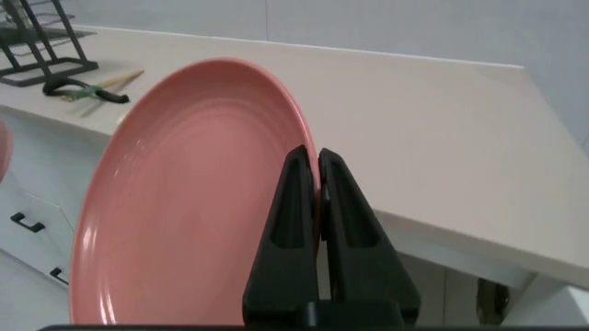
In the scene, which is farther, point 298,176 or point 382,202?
point 382,202

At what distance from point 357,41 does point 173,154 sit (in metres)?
0.70

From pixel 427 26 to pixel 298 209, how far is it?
0.75 metres

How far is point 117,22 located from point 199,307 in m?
1.33

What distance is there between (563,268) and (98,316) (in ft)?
0.96

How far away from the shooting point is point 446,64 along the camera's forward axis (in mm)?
603

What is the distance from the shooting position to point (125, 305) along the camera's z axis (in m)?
0.16

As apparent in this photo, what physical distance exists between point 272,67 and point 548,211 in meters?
0.48

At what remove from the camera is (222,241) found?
14.5 cm

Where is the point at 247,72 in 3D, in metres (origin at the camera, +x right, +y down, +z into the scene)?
(-0.021, -0.044, 0.141)

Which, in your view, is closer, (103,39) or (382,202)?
(382,202)

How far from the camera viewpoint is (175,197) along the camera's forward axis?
16.4cm

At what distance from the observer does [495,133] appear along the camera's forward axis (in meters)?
0.35

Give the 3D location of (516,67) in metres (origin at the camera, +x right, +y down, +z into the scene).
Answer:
(0.450, -0.197, 0.593)

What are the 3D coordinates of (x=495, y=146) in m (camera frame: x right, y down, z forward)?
(0.225, -0.021, 0.329)

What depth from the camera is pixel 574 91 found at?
624mm

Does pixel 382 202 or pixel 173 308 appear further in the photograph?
pixel 382 202

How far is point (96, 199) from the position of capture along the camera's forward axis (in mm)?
176

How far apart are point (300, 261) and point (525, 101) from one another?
0.52 metres

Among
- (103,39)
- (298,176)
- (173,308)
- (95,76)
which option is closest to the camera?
(298,176)

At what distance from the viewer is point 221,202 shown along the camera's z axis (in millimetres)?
150

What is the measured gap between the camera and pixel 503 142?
0.34m

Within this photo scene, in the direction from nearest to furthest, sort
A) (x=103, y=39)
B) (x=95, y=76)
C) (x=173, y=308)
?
(x=173, y=308), (x=95, y=76), (x=103, y=39)
